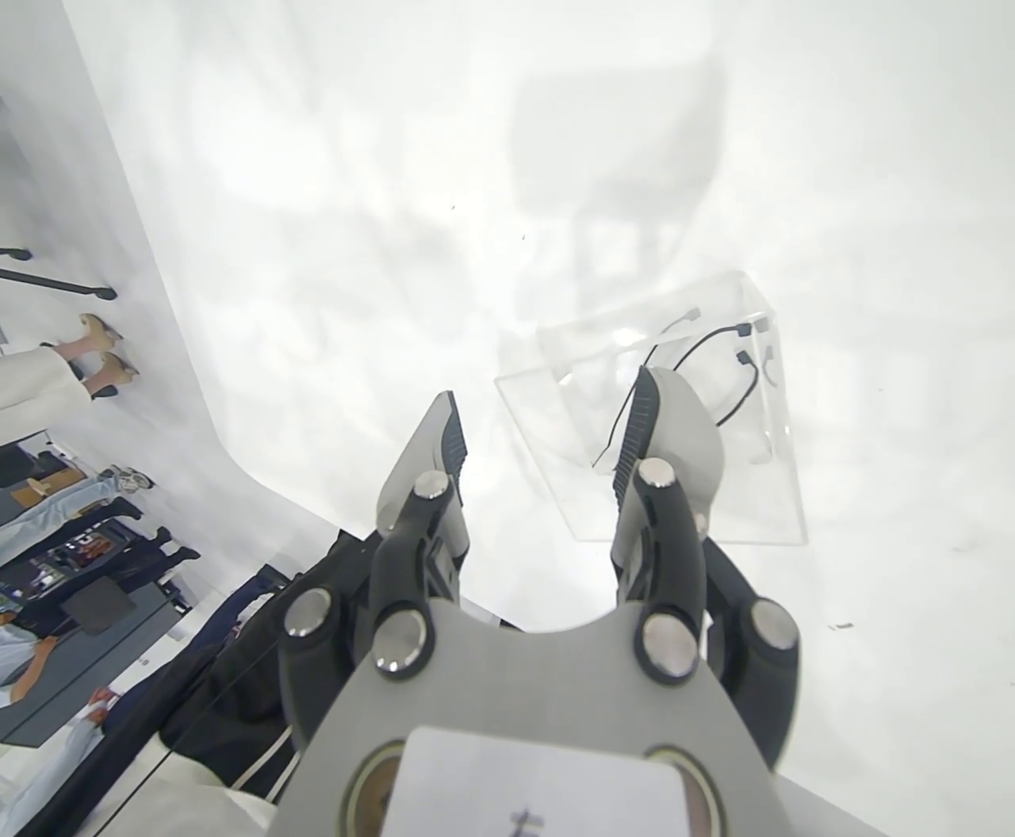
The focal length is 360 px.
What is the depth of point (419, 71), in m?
0.126
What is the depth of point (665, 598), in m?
0.063
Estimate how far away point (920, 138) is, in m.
0.096
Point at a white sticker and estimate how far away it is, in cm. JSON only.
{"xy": [460, 783], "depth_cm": 4.6}
